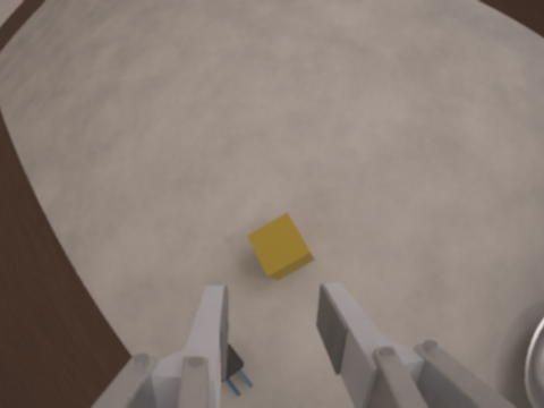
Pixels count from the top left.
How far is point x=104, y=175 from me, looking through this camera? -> 12.9 inches
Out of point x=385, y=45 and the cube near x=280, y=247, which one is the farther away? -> point x=385, y=45
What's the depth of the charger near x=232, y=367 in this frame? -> 8.5 inches
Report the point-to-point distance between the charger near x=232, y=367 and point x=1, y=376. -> 59.8 inches
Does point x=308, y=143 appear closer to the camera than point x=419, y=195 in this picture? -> no
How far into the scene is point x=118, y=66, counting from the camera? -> 15.3 inches
